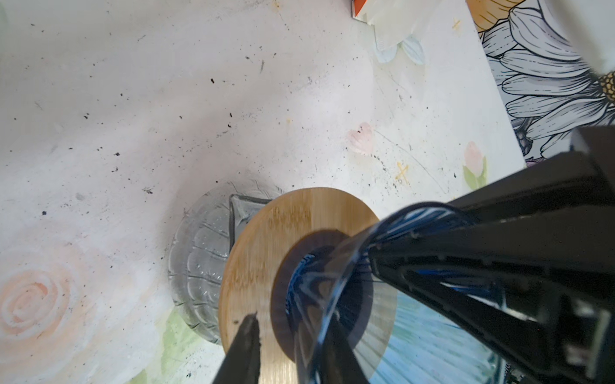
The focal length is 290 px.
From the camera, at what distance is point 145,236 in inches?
7.96

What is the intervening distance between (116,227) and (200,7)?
6.69 inches

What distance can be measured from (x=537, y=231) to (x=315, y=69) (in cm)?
23.2

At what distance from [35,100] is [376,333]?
9.28 inches

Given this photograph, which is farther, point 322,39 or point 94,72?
point 322,39

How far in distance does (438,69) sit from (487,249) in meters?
0.347

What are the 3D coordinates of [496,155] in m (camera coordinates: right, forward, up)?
(0.274, 0.445, 0.053)

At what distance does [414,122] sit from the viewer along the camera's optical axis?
1.158 feet

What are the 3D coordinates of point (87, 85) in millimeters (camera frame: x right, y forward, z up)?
(-148, 183, 67)

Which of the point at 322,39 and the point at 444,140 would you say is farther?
the point at 444,140

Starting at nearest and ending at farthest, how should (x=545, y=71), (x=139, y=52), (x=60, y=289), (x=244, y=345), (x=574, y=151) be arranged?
(x=244, y=345) → (x=574, y=151) → (x=60, y=289) → (x=139, y=52) → (x=545, y=71)

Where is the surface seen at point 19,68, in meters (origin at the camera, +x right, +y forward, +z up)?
(-0.178, 0.165, 0.071)

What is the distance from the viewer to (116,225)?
19.3 cm

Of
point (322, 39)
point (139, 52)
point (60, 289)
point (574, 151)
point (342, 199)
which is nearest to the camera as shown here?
point (574, 151)

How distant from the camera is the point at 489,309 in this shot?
12.1cm

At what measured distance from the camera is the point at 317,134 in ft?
0.918

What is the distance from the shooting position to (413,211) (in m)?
0.115

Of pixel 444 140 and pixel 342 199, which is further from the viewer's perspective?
pixel 444 140

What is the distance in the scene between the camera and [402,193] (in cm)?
33.9

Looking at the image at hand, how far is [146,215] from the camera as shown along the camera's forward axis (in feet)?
0.665

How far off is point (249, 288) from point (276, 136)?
0.505 ft

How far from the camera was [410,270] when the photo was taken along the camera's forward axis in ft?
0.415
